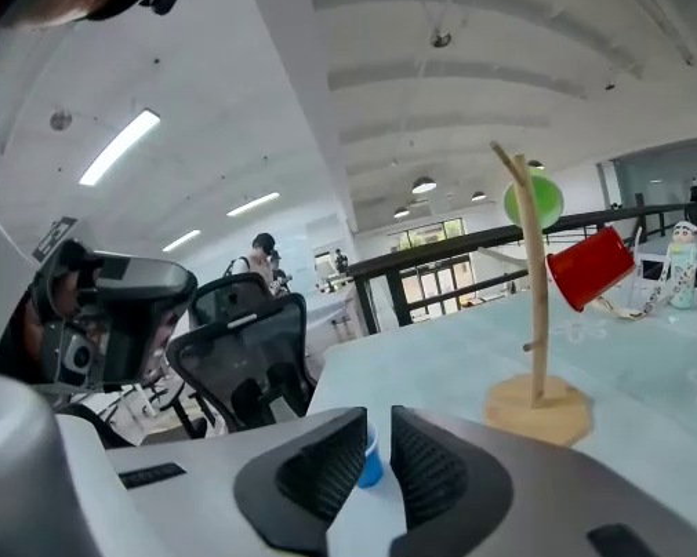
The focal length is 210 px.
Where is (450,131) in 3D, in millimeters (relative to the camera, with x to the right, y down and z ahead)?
(2239, -3506, 4063)

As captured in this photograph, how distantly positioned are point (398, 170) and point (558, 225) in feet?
17.11

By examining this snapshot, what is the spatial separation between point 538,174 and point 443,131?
5452 millimetres

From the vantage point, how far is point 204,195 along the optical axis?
4.44m

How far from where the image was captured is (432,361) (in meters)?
0.44

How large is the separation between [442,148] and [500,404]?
19.773 feet

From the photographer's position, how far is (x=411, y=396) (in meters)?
0.34

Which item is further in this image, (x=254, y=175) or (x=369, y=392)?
(x=254, y=175)

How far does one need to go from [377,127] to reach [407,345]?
4681mm

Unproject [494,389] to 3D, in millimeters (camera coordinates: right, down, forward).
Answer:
(243, 183, 268)

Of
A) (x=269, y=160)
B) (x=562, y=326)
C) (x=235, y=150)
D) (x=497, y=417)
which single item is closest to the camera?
(x=497, y=417)

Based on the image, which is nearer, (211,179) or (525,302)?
(525,302)

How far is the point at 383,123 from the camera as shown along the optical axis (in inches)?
147.64

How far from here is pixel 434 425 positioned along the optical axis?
0.231 ft

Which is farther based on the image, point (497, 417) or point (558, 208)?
point (497, 417)

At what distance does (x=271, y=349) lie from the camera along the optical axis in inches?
31.33

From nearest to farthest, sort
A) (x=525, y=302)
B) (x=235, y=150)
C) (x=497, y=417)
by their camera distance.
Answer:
1. (x=497, y=417)
2. (x=525, y=302)
3. (x=235, y=150)

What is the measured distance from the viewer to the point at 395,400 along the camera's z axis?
0.35 m

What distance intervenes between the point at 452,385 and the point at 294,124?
4.51m

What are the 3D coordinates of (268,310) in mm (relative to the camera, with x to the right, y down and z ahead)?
(-286, 111, 724)

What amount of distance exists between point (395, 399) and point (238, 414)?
71.8 centimetres

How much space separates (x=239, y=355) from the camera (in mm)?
705

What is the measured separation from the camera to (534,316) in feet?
0.62
